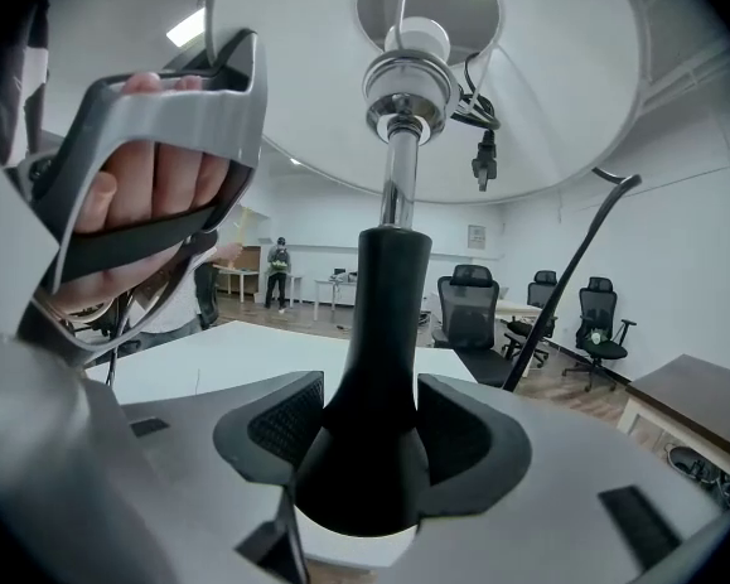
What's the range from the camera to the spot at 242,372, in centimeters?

Estimated at 39.4cm.

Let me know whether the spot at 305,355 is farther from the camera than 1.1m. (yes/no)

no

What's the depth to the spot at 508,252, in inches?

Approximately 141.9in.

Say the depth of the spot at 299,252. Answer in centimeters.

It's roughly 441.8cm from the lens.

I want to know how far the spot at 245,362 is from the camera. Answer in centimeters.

Roughly 43.8cm.

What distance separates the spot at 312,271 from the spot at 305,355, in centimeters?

Around 409.6cm, point to point.

